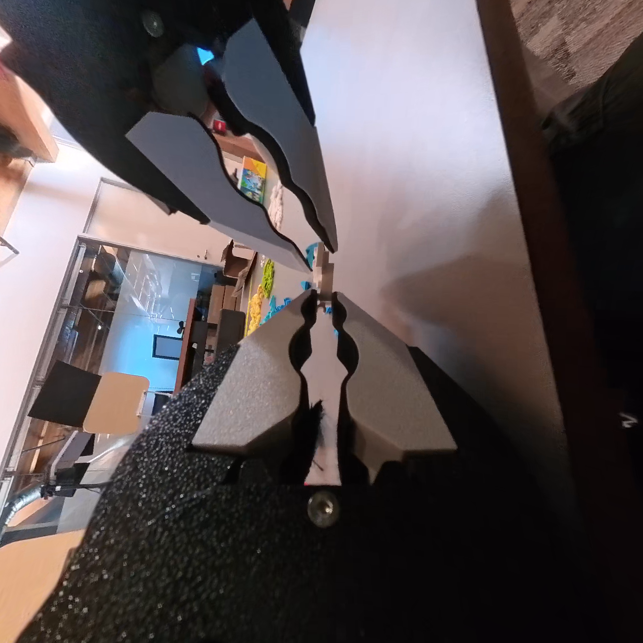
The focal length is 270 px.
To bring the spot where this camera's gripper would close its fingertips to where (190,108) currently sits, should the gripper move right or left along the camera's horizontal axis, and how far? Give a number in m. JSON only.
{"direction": "left", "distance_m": 0.060}

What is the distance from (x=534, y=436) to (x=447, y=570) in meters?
0.053

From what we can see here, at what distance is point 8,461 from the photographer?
2808 millimetres

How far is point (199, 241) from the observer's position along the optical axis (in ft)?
13.820

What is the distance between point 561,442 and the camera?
71 millimetres

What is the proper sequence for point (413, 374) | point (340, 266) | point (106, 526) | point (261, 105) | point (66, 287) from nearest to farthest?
point (106, 526)
point (413, 374)
point (261, 105)
point (340, 266)
point (66, 287)

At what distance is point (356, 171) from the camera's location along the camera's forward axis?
210mm

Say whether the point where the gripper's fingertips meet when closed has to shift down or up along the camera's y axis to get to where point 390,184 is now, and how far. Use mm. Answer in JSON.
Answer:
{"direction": "up", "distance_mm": 68}

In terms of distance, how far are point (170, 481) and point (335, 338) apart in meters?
0.150

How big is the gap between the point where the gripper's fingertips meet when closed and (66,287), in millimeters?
4559

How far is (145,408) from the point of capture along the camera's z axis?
163.2 cm

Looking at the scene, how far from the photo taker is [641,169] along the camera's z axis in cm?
14.4

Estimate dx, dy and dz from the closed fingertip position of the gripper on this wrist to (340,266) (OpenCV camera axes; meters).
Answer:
(0.015, -0.028, 0.059)

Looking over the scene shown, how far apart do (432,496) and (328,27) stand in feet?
1.709

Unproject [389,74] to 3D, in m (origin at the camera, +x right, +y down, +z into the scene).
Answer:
(0.046, -0.168, 0.184)

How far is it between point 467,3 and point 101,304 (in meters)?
4.500

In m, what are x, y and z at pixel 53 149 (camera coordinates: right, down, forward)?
(-3.498, -2.246, 3.516)

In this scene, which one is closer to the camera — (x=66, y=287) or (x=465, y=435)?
(x=465, y=435)

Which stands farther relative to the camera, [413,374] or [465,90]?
[465,90]

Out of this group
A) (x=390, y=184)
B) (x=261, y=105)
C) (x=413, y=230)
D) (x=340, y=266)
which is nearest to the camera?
(x=261, y=105)

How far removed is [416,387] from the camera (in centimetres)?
8.0

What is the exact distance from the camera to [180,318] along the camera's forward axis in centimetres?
382.4

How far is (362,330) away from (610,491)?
7.6 cm

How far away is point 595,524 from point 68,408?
6.064 ft

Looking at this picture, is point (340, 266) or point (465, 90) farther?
point (340, 266)

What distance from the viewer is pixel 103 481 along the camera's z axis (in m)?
2.902

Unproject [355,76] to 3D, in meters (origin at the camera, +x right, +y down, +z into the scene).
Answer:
(0.030, -0.219, 0.242)
